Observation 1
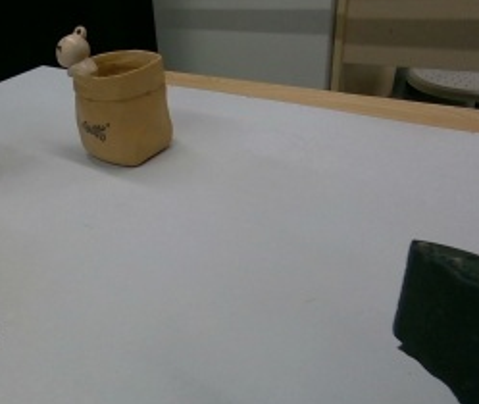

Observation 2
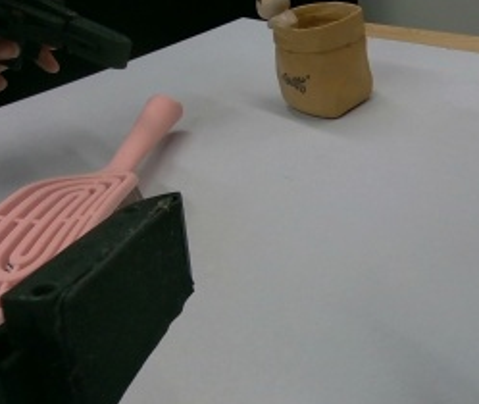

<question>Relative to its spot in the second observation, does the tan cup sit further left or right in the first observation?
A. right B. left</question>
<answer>B</answer>
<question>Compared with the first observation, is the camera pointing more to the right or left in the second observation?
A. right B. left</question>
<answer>B</answer>
